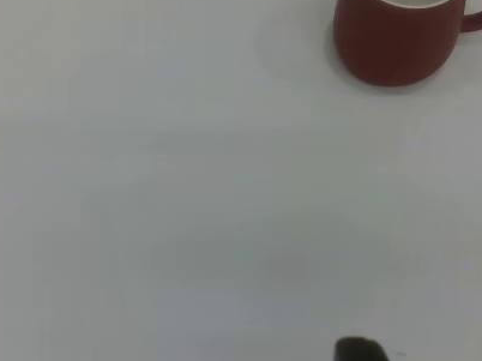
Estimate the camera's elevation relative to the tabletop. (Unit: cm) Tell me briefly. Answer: It's 46.7 centimetres up.
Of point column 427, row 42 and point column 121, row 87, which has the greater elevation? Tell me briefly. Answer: It's point column 427, row 42.
